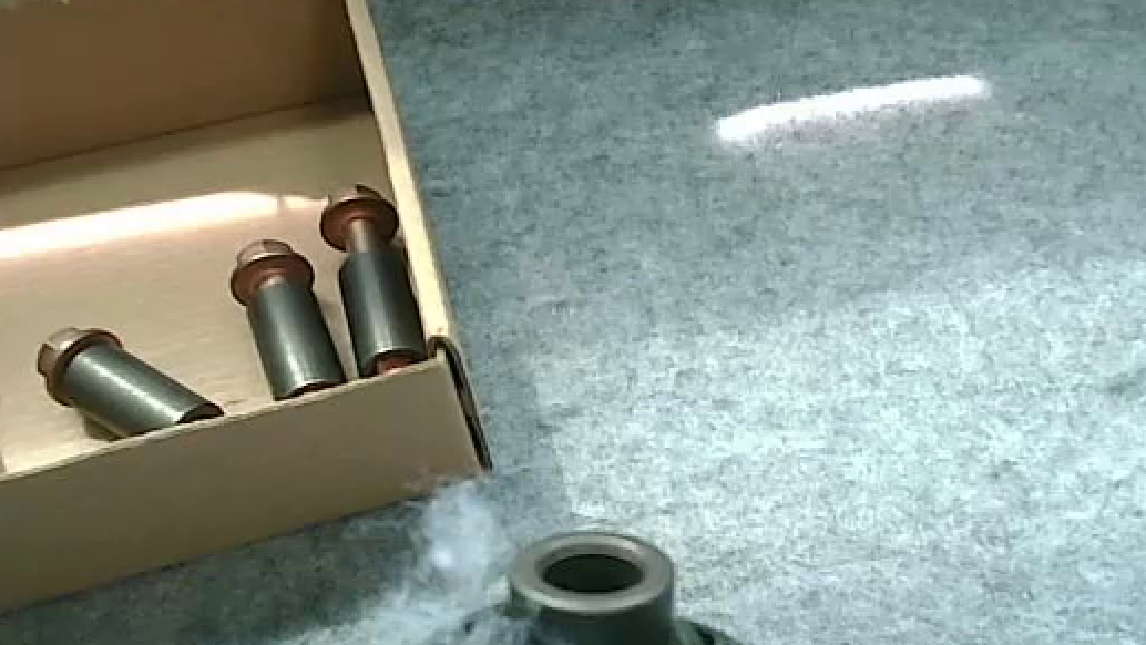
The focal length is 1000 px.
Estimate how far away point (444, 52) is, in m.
0.326
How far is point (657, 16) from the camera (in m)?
0.333
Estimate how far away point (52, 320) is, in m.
0.267
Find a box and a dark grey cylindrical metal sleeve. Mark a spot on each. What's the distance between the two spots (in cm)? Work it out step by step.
Box: at (118, 127), depth ≈ 29.7 cm
Dark grey cylindrical metal sleeve: at (300, 360), depth ≈ 23.8 cm
Gap across the image ≈ 10.4 cm
Depth gap = 29.7 - 23.8 = 5.9 cm
Straight-line distance = sqrt(gap across the image^2 + depth gap^2) = sqrt(10.4^2 + 5.9^2) = 12.0 cm
